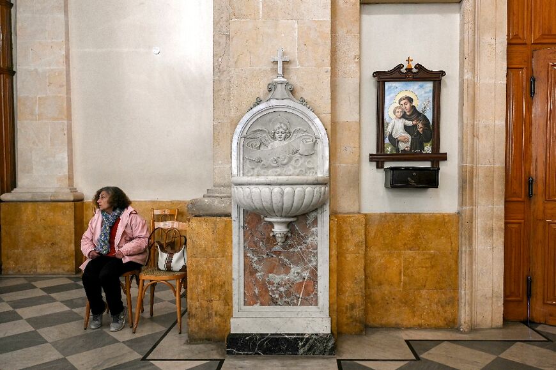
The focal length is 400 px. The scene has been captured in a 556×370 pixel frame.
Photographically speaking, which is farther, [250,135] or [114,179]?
[114,179]

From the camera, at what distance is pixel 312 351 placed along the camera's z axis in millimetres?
2625

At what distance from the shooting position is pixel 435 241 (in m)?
3.05

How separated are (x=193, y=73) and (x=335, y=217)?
10.7 ft

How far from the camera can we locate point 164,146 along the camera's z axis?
523cm

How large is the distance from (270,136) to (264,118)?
127 millimetres

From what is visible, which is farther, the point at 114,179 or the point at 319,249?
the point at 114,179

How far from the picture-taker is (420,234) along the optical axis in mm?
3055

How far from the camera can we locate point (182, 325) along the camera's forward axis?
10.5ft

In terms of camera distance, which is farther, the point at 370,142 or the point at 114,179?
the point at 114,179

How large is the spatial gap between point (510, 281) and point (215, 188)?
2.45 meters

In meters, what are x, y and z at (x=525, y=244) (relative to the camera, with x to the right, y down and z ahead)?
(1.97, 0.47, 3.19)

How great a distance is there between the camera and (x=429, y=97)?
3045 millimetres

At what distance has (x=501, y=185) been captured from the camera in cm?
301

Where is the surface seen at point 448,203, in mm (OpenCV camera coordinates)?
(1311, 143, 3086)

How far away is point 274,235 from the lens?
2.70 metres

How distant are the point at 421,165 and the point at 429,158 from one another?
0.25 feet

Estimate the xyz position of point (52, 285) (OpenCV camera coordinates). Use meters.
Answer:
(-2.52, 1.12, 4.46)

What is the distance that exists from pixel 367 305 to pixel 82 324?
2.30 m

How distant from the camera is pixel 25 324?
3252mm

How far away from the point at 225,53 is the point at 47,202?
338cm
